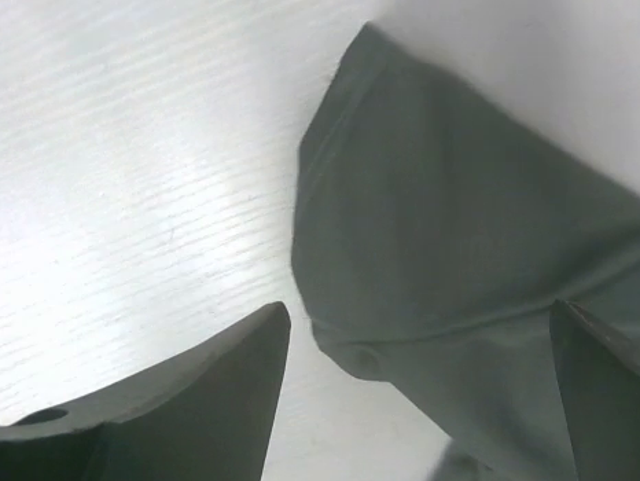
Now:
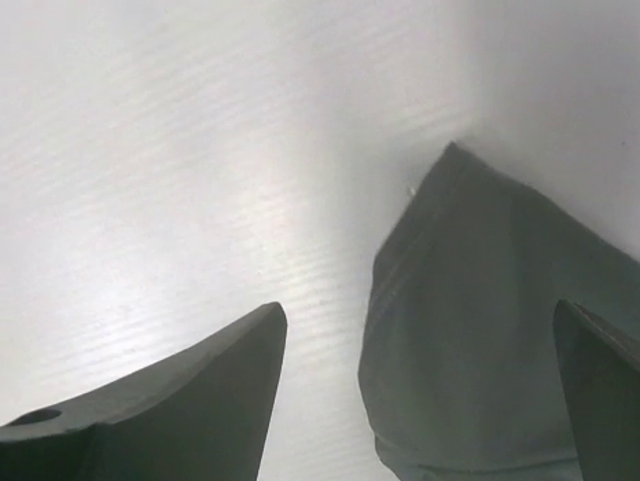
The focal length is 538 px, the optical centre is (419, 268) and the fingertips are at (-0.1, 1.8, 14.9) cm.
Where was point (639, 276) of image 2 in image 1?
[549, 154]
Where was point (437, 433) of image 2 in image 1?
[369, 310]
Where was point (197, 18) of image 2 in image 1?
out of view
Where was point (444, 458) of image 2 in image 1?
[377, 331]
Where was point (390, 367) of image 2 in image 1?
[321, 252]
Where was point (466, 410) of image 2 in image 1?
[395, 286]
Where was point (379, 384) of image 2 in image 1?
[312, 269]
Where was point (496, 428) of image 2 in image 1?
[425, 301]
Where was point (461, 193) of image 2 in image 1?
[377, 73]
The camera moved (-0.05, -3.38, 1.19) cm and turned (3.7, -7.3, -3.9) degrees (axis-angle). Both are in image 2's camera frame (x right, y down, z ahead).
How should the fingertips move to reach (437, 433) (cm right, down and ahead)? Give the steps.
Match in image 1: (369, 310)
Lens distortion: small
With the camera's turn undone = (369, 310) rotated by (-3.7, 7.3, 3.9) degrees = (434, 344)
Shift in y = 344 − 433 = -89 px
Pixels from centre = 344 − 268 = 76 px
Depth = (focal length × move down − pixels from centre × move ahead) ÷ shift = (538 × (-3.38) − 76 × 1.19) ÷ (-89) = (-1818.44 − 90.44) ÷ (-89) = -1908.88 ÷ (-89) = 21.4 cm
Right of the camera = (x − centre x) × depth ÷ focal length = (437 − 419) × 21.4 ÷ 538 = 0.7 cm
Down from the camera = (y − centre y) × depth ÷ focal length = (433 − 268) × 21.4 ÷ 538 = 6.6 cm
Offset = (right, down, depth) − fingertips = (0.7, 6.6, 21.4) − (-0.1, 1.8, 14.9) = (0.8, 4.8, 6.5) cm
Between the fingers? no
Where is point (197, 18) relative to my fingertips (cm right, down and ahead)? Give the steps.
Match in image 1: out of view, so can't triangulate
Depth ≈ 20.6 cm
Right of the camera ≈ -8.6 cm
Down from the camera ≈ -9.7 cm
Offset = (right, down, depth) − fingertips = (-8.6, -9.7, 20.6) − (-0.1, 1.8, 14.9) = (-8.5, -11.5, 5.7) cm
Between the fingers? no
